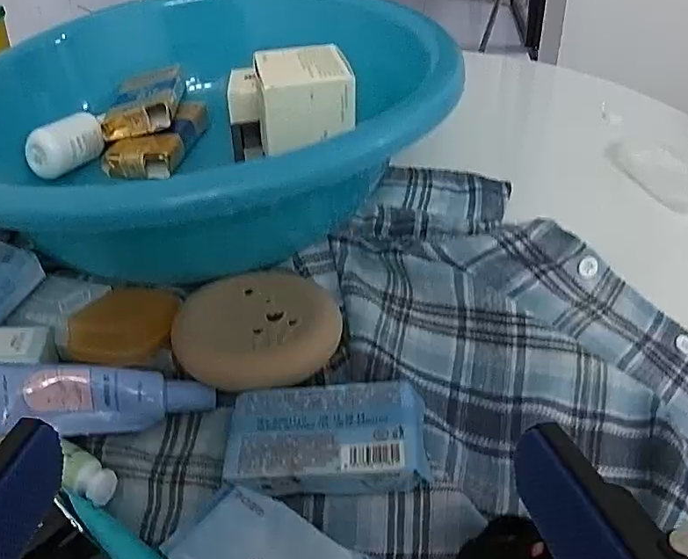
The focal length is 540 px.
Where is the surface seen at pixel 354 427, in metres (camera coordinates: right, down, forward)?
(0.005, 0.058, 0.205)

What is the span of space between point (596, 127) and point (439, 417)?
1.094 feet

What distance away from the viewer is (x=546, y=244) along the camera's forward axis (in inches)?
11.35

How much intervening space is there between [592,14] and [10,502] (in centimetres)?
169.3

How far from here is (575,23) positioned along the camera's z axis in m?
1.365

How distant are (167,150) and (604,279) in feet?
0.975

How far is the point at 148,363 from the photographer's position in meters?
0.245

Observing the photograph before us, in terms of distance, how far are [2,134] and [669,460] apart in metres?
0.449

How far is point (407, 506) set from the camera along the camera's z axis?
0.665ft

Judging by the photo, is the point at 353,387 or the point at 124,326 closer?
the point at 353,387

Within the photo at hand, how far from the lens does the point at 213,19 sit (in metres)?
0.427

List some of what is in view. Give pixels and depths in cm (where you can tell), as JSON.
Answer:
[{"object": "blue wipes pack", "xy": [322, 442], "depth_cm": 20.3}, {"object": "small white bottle", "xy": [63, 143], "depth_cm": 34.2}, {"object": "blue basin", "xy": [199, 218]}, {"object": "round tan case", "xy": [257, 328], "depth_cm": 25.0}, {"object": "clear dish", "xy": [669, 174]}]

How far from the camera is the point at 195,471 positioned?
21.4 cm

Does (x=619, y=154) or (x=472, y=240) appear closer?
(x=472, y=240)

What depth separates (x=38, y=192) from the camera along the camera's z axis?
19.1cm

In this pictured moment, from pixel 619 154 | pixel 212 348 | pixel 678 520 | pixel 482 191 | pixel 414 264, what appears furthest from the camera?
pixel 619 154

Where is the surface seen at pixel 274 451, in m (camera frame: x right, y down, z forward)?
(-0.026, 0.067, 0.203)

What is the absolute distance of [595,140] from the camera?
0.419 m
